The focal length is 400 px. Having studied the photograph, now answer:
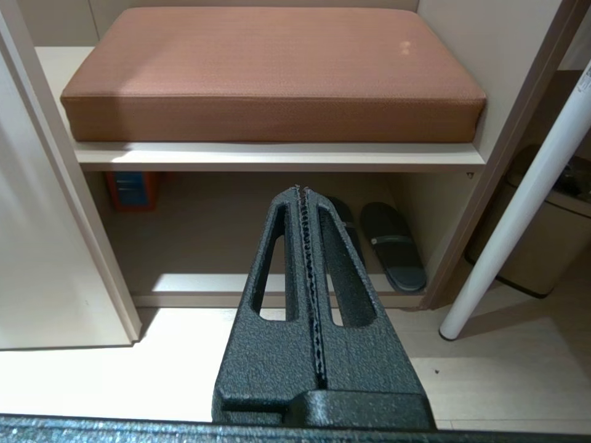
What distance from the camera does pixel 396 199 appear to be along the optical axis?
1.083 metres

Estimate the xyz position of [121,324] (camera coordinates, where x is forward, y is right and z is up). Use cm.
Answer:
(77.2, -35.1, -20.8)

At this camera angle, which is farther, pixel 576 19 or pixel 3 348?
pixel 3 348

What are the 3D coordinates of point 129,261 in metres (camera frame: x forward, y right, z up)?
(0.917, -0.397, -0.097)

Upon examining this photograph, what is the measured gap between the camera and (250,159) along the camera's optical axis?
0.646m

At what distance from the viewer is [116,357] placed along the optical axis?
0.813 m

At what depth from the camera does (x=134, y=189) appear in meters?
0.970

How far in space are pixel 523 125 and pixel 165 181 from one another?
2.809ft

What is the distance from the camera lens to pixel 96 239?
0.623 metres

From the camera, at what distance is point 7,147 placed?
19.00 inches

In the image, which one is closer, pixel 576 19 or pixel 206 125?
pixel 576 19

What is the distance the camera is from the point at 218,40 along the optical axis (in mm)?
750

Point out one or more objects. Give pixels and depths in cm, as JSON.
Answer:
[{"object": "bin", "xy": [555, 228], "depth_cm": 87.3}]

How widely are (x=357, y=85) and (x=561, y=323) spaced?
742mm

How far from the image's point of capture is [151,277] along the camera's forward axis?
0.891 m

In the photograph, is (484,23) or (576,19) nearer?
(576,19)

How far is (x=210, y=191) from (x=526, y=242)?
2.556 feet

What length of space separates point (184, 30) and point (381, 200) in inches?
25.09
